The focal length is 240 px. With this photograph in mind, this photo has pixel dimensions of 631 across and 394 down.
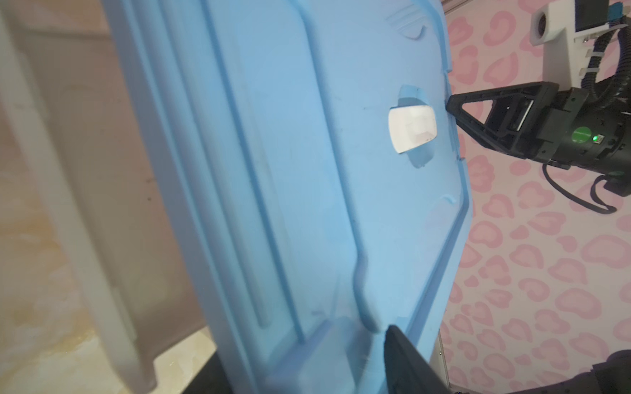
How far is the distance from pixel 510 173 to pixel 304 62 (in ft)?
2.23

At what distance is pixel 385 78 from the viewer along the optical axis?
0.433 ft

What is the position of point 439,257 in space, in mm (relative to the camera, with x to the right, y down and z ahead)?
(93, 43, 181)

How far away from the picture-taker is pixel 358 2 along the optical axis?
115 mm

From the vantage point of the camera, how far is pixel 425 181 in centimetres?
16.9

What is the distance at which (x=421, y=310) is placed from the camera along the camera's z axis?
0.452 ft

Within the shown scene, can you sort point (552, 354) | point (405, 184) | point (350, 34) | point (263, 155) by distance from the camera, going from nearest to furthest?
point (263, 155) < point (350, 34) < point (405, 184) < point (552, 354)

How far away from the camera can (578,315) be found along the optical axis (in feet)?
1.82

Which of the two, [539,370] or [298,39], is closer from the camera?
[298,39]

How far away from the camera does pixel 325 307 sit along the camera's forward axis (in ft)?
0.25

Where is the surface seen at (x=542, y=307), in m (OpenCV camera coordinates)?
(0.561, 0.257, 0.591)

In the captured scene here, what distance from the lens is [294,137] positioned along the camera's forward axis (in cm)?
7.3

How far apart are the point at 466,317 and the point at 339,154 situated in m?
0.83

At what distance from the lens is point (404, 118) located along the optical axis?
14.4 cm

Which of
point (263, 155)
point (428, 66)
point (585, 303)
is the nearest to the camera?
point (263, 155)

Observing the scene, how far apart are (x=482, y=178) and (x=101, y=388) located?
742mm

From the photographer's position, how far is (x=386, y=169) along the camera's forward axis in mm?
119

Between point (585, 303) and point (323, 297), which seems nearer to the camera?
point (323, 297)

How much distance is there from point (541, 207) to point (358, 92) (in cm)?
67.5

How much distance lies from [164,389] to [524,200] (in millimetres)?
736

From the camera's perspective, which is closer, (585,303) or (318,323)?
(318,323)

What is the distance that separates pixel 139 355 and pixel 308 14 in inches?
9.35

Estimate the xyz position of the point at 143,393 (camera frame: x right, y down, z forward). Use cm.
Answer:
(-13.1, 14.0, 17.8)
